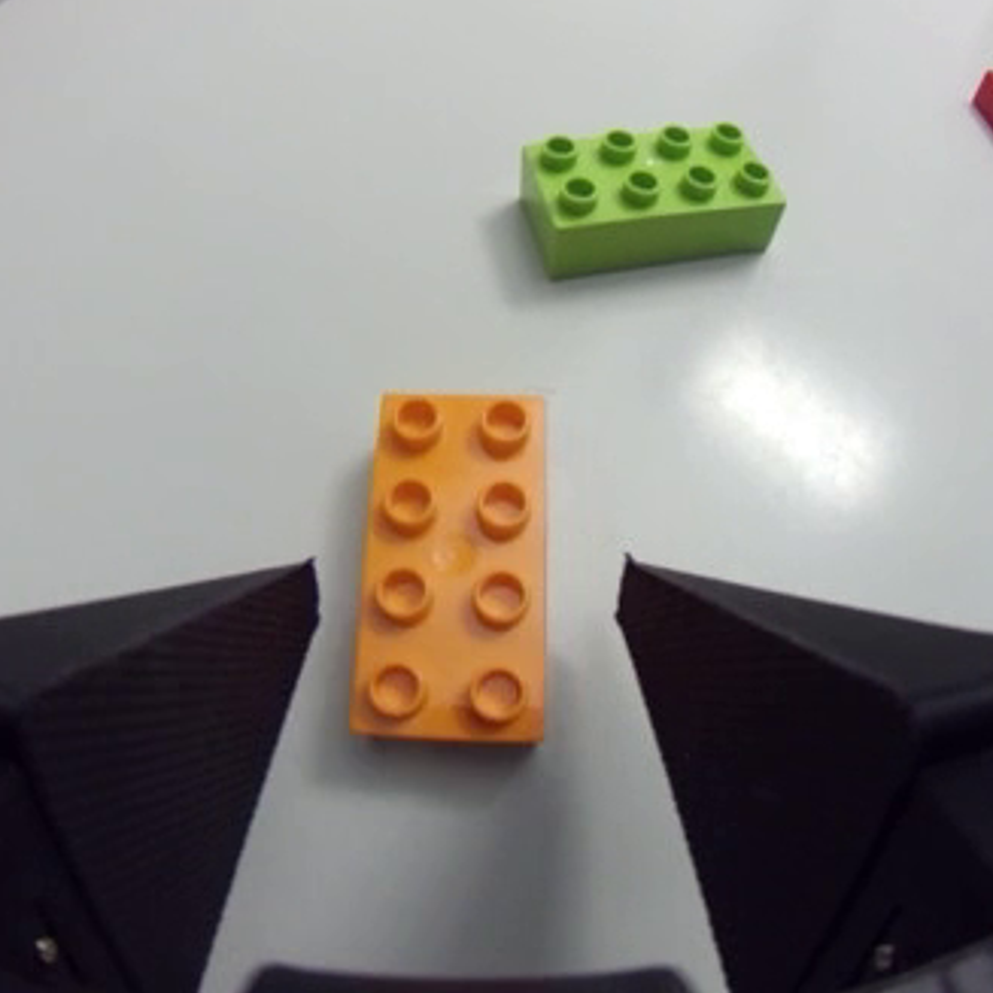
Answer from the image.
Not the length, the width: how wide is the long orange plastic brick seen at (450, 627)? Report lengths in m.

0.031 m

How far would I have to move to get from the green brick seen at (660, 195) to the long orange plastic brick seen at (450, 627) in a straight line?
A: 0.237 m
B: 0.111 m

B

